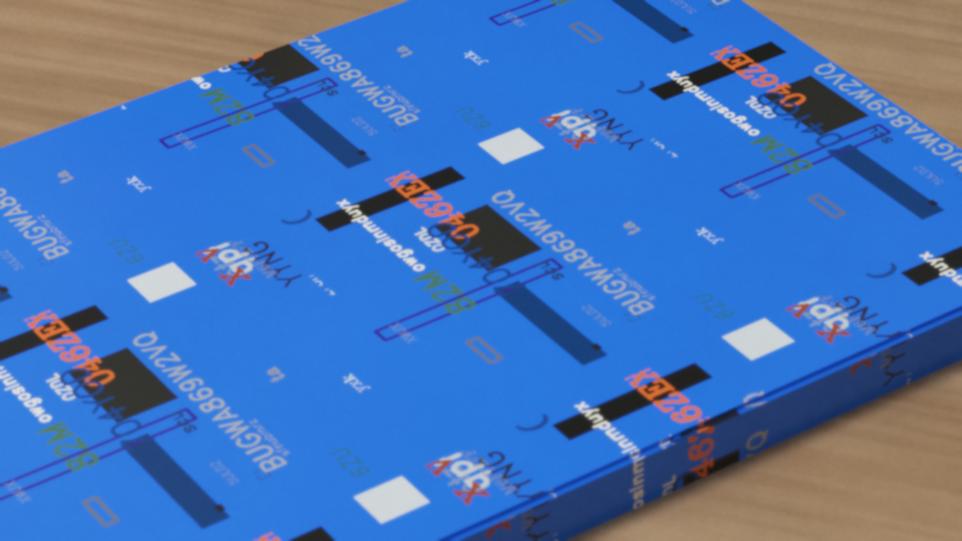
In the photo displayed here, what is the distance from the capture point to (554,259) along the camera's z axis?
1.978ft

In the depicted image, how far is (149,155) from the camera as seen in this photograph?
633 millimetres

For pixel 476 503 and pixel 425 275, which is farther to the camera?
pixel 425 275

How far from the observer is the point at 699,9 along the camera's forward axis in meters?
0.67

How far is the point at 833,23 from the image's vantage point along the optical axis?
68.7 cm

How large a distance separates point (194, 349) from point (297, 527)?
0.169ft

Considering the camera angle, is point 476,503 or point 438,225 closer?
point 476,503

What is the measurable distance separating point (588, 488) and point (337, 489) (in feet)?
0.13

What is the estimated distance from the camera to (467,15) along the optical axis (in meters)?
0.67

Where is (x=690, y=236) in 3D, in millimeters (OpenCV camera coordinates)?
(37, -6, 608)

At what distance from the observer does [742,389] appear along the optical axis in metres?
0.57

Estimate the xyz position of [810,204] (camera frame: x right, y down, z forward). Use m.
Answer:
(0.059, -0.012, 0.615)

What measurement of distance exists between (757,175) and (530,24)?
6.7 cm

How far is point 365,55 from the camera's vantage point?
0.66 m

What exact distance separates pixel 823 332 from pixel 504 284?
5.6 cm

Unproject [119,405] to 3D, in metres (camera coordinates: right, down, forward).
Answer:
(-0.060, 0.022, 0.571)

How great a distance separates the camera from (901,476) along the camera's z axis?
0.57 metres

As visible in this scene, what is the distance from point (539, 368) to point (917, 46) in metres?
0.14

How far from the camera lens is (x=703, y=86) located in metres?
0.65

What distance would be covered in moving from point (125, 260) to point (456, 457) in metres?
0.08
